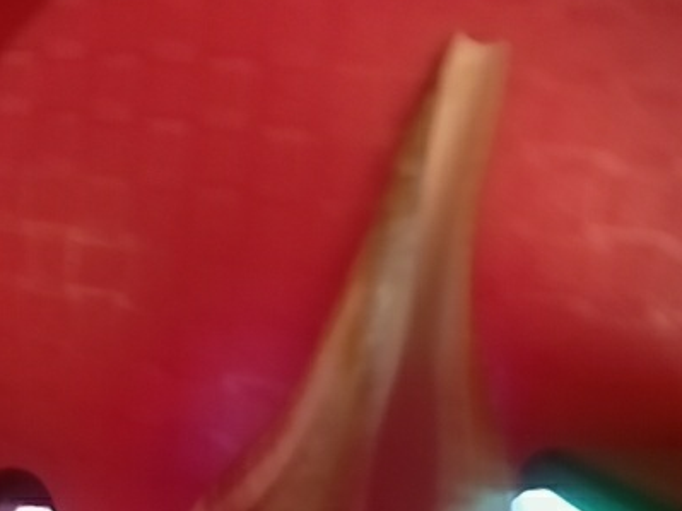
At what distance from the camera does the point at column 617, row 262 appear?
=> 4 in.
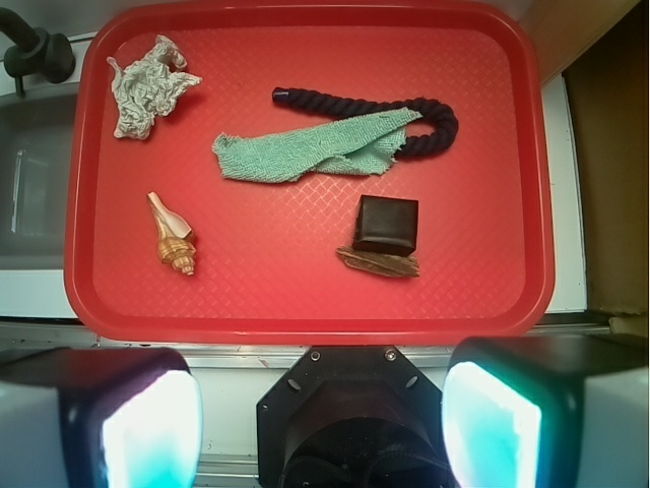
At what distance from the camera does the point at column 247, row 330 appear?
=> 11 in.
